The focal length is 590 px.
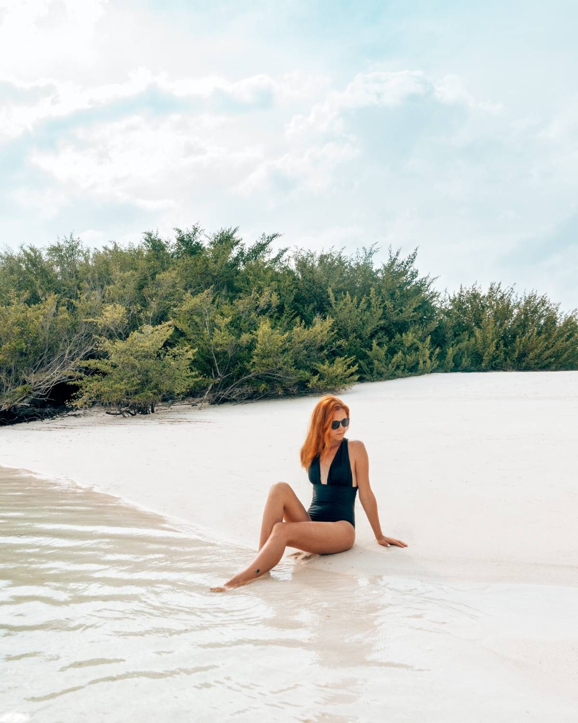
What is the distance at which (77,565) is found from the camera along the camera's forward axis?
13.2ft

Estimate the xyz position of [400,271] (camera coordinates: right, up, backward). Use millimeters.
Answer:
(3738, 3011, -19812)

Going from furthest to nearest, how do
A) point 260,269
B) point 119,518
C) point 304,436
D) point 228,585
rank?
point 260,269 > point 304,436 > point 119,518 > point 228,585

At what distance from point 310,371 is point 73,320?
6.24 meters

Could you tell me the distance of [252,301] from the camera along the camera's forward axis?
1656cm

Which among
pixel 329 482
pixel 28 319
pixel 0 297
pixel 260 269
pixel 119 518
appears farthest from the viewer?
pixel 260 269

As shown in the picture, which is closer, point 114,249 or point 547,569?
point 547,569

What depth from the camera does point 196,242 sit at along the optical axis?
21.4 metres

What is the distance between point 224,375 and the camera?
15.2 m

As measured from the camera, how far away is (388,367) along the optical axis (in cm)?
1745

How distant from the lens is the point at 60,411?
14984 millimetres

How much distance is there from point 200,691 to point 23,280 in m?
17.0

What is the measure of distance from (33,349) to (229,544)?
1052 cm

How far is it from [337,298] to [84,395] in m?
8.98

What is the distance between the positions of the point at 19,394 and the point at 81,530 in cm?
890

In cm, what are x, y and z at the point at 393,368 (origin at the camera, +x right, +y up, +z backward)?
(310, -22, -1747)

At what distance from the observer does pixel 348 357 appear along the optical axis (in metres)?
17.7

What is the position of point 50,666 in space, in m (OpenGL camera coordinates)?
(-1.05, -1.33, -2.59)

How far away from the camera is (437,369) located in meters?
18.5

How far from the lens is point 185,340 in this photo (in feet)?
49.6

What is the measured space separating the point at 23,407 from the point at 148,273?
18.2ft

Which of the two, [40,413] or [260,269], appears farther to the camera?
[260,269]

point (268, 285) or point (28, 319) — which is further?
point (268, 285)
